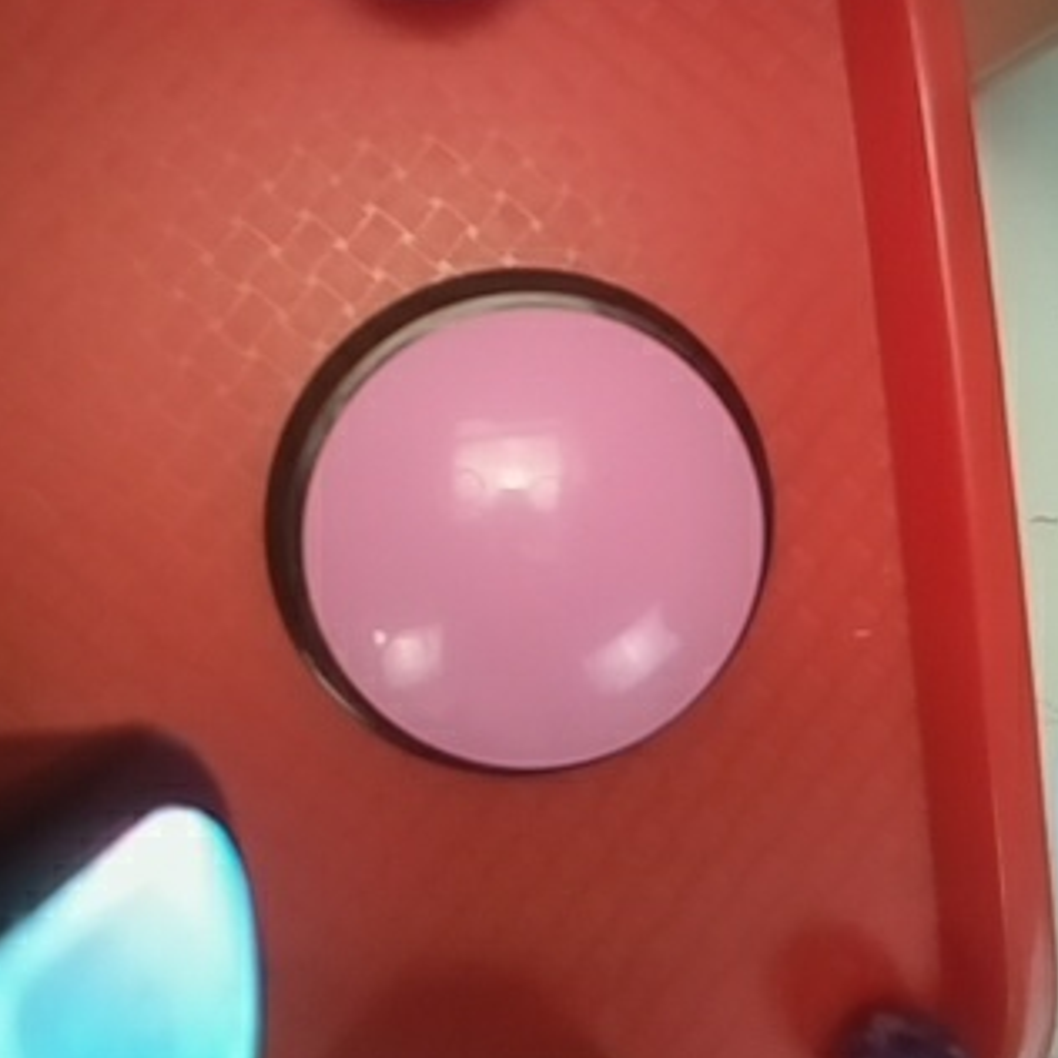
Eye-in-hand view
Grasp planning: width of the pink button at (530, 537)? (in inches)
about 3.2 inches
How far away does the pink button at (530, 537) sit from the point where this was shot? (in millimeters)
about 172 millimeters
